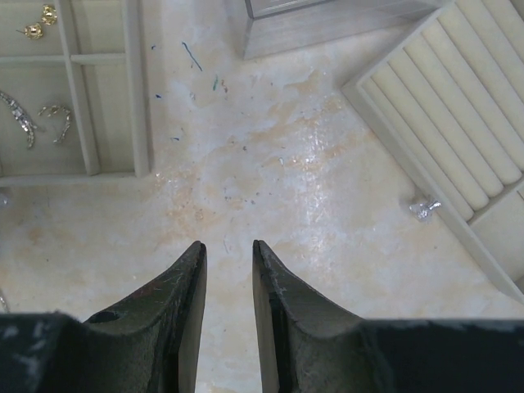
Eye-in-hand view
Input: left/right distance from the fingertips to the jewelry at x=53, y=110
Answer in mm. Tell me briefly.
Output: Around 134 millimetres to the left.
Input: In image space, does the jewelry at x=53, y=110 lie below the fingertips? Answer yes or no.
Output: No.
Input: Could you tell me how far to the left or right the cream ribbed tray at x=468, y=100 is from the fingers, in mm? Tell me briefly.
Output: It's 175 millimetres to the right.
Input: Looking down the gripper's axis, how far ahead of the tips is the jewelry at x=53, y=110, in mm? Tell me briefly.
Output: Roughly 141 millimetres ahead of the tips.
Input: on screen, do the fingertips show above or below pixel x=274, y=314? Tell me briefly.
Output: In the frame, the fingertips are above pixel x=274, y=314.
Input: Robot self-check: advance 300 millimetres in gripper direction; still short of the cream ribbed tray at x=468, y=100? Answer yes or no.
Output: No
